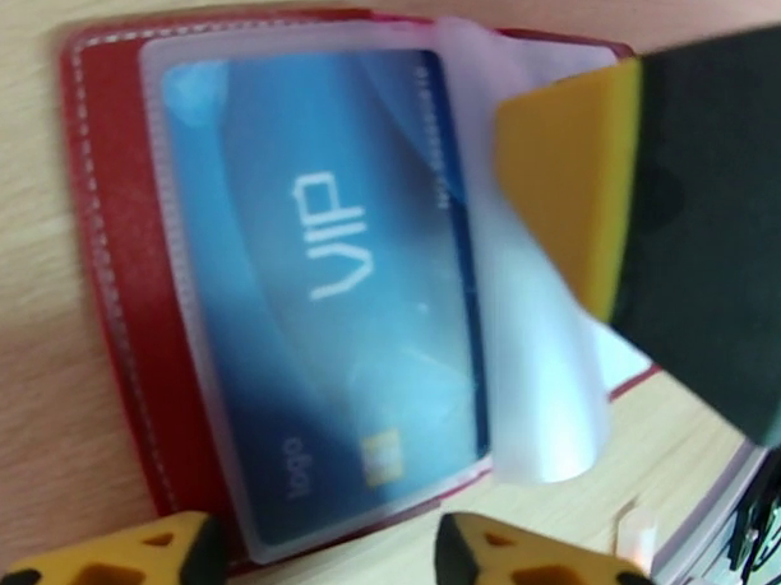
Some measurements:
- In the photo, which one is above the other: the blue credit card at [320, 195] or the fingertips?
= the blue credit card at [320, 195]
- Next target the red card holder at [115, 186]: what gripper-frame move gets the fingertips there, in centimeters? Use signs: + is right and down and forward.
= -3.5, -5.9, 2.0
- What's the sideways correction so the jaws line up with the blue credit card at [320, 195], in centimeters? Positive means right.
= -0.2
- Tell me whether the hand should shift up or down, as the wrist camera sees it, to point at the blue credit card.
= up
